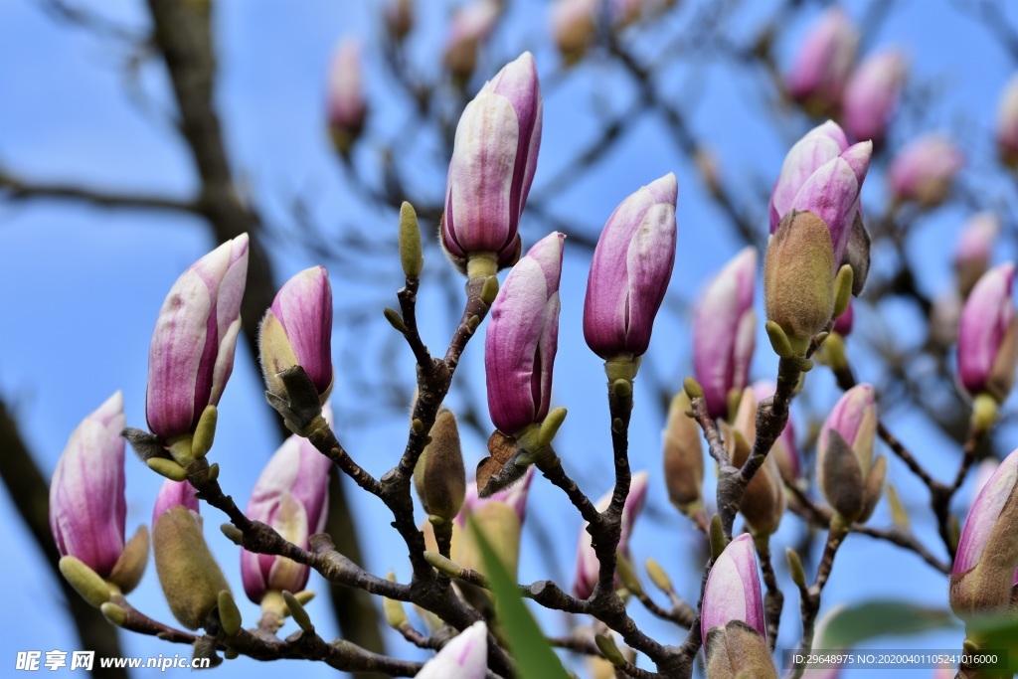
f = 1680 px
The green bud sheath at pixel (186, 567) measures 0.02 m across.
From the lens, the green leaf at pixel (879, 622) is about 0.36 m away.
The true length of the green bud sheath at pixel (186, 567), not its pixel size, is 0.04 m.
